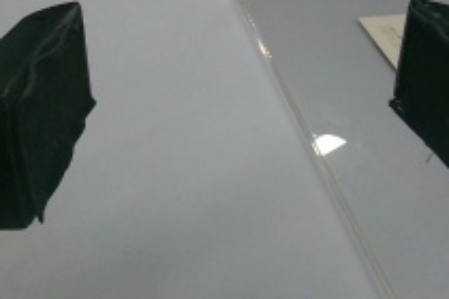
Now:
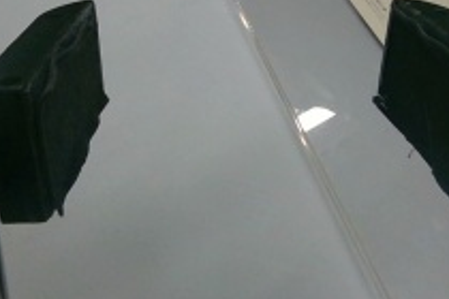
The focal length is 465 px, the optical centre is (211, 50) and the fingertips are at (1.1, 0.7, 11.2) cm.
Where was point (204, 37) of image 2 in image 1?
[222, 63]
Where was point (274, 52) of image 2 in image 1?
[292, 79]
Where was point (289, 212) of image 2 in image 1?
[307, 235]
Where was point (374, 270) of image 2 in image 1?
[394, 297]
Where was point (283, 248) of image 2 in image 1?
[301, 272]
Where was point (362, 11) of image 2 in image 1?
[377, 39]
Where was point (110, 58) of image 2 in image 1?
[112, 71]
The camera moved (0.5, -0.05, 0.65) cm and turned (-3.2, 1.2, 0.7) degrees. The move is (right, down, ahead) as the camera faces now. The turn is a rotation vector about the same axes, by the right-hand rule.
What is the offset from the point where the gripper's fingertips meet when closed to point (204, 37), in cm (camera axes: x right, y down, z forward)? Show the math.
Match in image 1: (222, 63)
Lens distortion: small
With the camera's turn undone = (222, 63) rotated by (3.2, -1.2, -0.7) degrees = (212, 37)
Shift in x = 212 - 204 = 8 px, too small to triangulate
Estimated depth ≈ 24.6 cm
Right of the camera = (x - centre x) * depth / focal length = (204 - 211) * 24.6 / 465 = -0.4 cm
Down from the camera = (y - centre y) * depth / focal length = (37 - 50) * 24.6 / 465 = -0.7 cm
Offset = (right, down, depth) - fingertips = (-0.4, -0.7, 24.6) - (1.1, 0.7, 11.2) = (-1.5, -1.4, 13.4) cm
Between the fingers? no
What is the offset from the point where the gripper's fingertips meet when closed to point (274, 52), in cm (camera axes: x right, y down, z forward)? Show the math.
Match in image 1: (292, 79)
Lens distortion: small
With the camera's turn undone = (292, 79) rotated by (3.2, -1.2, -0.7) degrees = (282, 52)
Shift in x = 282 - 274 = 8 px, too small to triangulate
Estimated depth ≈ 24.2 cm
Right of the camera = (x - centre x) * depth / focal length = (274 - 211) * 24.2 / 465 = 3.3 cm
Down from the camera = (y - centre y) * depth / focal length = (52 - 50) * 24.2 / 465 = 0.1 cm
Offset = (right, down, depth) - fingertips = (3.3, 0.1, 24.2) - (1.1, 0.7, 11.2) = (2.2, -0.6, 13.0) cm
Between the fingers? no
